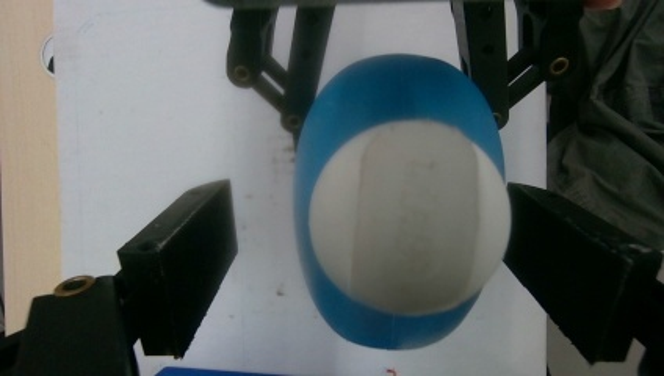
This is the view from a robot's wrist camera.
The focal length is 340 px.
Ranking the spot at pixel (467, 90) and the spot at pixel (547, 221) by depth, the farther comes out as the spot at pixel (547, 221).
Looking through the camera, the spot at pixel (39, 28) is about 38 cm away.
Of the spot at pixel (555, 66) and the spot at pixel (210, 273), the one sitting further away is the spot at pixel (210, 273).
